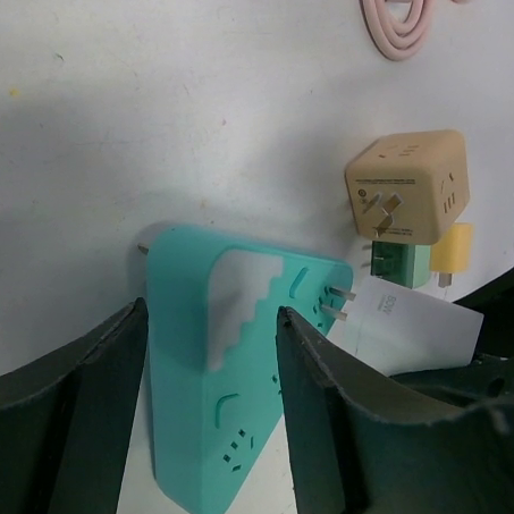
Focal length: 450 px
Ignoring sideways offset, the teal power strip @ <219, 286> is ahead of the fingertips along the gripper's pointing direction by 14 millimeters.
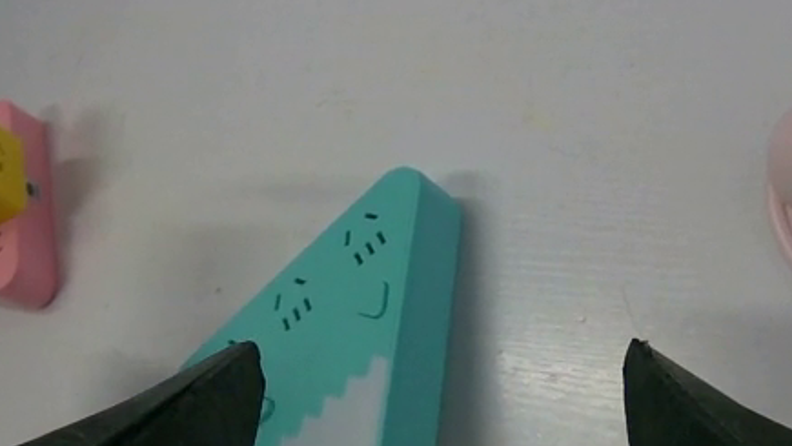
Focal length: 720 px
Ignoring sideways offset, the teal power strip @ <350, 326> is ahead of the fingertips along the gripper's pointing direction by 78 millimeters.
